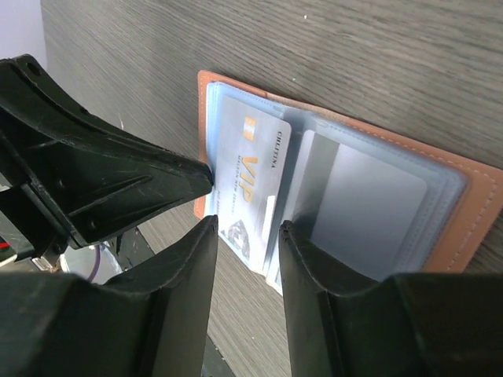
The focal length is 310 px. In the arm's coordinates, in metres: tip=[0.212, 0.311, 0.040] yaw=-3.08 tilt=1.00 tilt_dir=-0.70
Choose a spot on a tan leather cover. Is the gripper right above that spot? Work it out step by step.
Tan leather cover: pixel (474, 215)
Spot straight below the gripper: (268, 218)
Offset right in the image ≈ 0.085 m
Offset up in the image ≈ 0.022 m
Image right, in the arm's axes = (cos(yaw), sin(yaw)) = (cos(-3.08), sin(-3.08)) = (-0.998, -0.062)
Image up, in the arm's axes = (-sin(yaw), cos(yaw)) = (0.062, -0.998)
Move = offset right × image right + offset up × image up = 0.085 × (-0.998, -0.062) + 0.022 × (0.062, -0.998) = (-0.083, -0.027) m
Goal = tip + move = (0.212, 0.311) + (-0.083, -0.027) = (0.129, 0.284) m
Length of the move = √((-0.083)² + (-0.027)²) = 0.087 m
Lined up (within 0.02 m)? 0.087 ≥ 0.02, so no
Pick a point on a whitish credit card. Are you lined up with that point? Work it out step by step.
Whitish credit card: pixel (254, 140)
Spot straight below the gripper: (268, 218)
Offset right in the image ≈ -0.010 m
Offset up in the image ≈ 0.039 m
Image right, in the arm's axes = (cos(yaw), sin(yaw)) = (cos(-3.08), sin(-3.08)) = (-0.998, -0.062)
Image up, in the arm's axes = (-sin(yaw), cos(yaw)) = (0.062, -0.998)
Move = offset right × image right + offset up × image up = -0.010 × (-0.998, -0.062) + 0.039 × (0.062, -0.998) = (0.012, -0.038) m
Goal = tip + move = (0.212, 0.311) + (0.012, -0.038) = (0.224, 0.273) m
Length of the move = √(0.012² + (-0.038)²) = 0.040 m
Lined up (within 0.02 m)? 0.040 ≥ 0.02, so no
